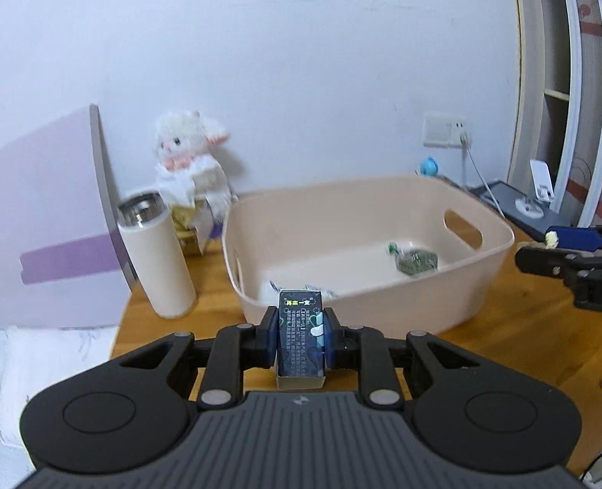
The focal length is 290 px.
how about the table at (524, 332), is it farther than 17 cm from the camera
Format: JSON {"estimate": true}
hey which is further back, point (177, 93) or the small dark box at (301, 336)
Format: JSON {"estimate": "point (177, 93)"}
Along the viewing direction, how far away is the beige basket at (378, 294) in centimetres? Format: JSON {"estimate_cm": 20}
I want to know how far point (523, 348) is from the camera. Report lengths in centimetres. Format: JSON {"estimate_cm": 25}
